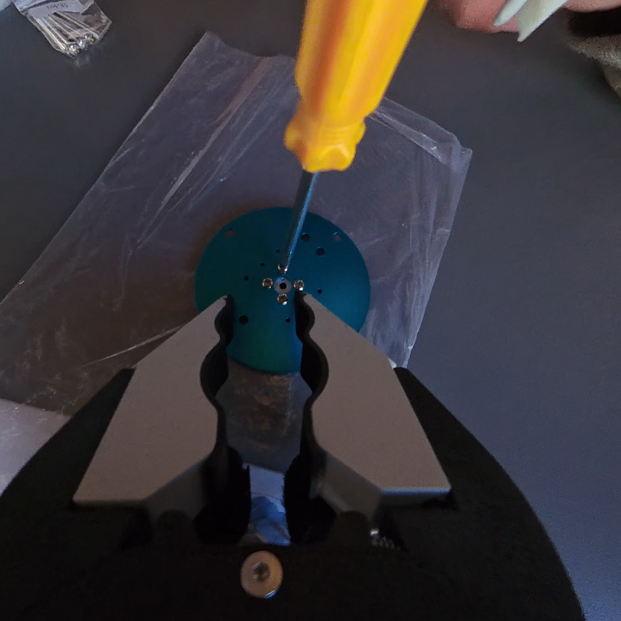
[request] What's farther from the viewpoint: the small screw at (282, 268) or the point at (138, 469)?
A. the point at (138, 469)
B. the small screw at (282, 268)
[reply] B.
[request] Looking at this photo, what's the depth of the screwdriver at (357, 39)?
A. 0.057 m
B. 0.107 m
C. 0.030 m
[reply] A.
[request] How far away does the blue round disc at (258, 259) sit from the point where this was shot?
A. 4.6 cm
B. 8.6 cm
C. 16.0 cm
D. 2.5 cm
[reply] C.
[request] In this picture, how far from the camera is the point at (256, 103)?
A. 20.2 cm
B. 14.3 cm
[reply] A.
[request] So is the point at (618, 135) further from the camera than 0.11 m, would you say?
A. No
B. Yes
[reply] B.
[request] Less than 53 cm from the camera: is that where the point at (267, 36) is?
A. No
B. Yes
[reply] B.
